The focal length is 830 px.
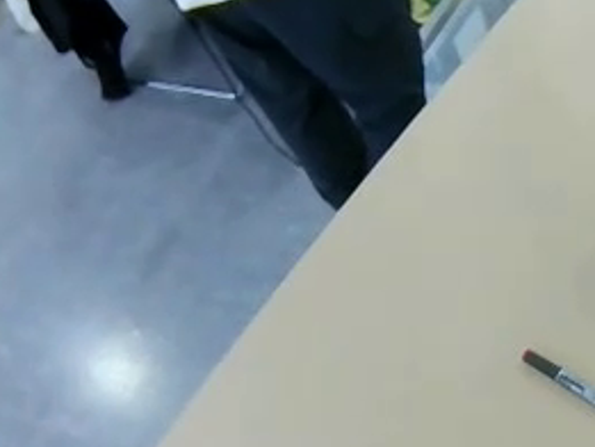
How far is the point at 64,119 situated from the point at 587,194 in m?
2.242

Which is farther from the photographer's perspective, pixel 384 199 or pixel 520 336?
pixel 384 199

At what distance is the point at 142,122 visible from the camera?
246.5cm

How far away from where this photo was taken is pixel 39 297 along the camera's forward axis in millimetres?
2221

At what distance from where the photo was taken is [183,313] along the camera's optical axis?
1987mm

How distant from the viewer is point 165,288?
205.7 cm

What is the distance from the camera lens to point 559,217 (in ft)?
2.156

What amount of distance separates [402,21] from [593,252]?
866mm

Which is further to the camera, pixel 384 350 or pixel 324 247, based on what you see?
pixel 324 247

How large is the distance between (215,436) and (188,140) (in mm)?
1752

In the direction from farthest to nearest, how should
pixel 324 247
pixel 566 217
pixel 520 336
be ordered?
pixel 324 247 → pixel 566 217 → pixel 520 336

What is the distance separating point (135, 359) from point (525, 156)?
4.750 feet

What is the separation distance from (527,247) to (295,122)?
1000mm

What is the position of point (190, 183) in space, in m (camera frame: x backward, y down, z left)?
(-2.231, -0.110, 0.291)

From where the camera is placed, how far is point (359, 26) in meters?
1.340

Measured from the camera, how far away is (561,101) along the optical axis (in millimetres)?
726

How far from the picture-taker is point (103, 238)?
2.248 metres

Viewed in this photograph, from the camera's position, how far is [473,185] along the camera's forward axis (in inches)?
27.80

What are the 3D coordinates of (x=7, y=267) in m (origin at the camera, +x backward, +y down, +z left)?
(-2.339, 0.108, 0.854)

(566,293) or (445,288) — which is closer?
(566,293)

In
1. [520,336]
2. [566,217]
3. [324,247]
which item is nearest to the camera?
[520,336]

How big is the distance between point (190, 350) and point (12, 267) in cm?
73.5

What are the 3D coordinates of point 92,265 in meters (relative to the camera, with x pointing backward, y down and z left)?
(-2.203, 0.102, 0.558)
